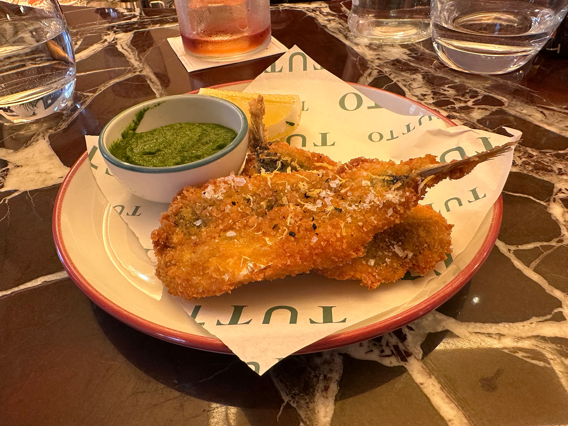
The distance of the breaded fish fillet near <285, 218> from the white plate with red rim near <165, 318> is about 7 cm.
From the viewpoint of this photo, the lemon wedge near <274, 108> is 32 cm away.
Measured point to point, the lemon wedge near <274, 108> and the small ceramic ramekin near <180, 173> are 9 cm apart.
